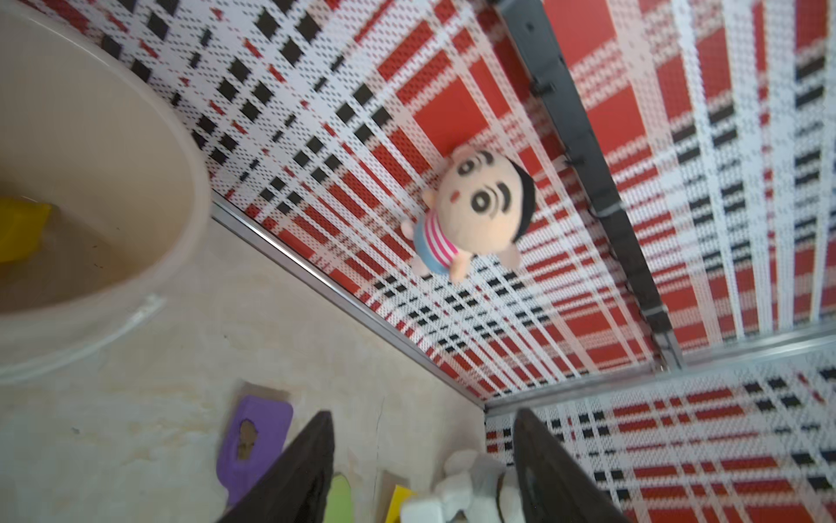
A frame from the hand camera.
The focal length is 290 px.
the bucket at [100, 153] left-right relation to gripper: left
the bucket at [100, 153] approach depth from the jaw tips: 20.5 centimeters
Wrist image vertical direction from the tool axis for the bucket at [100, 153]: up
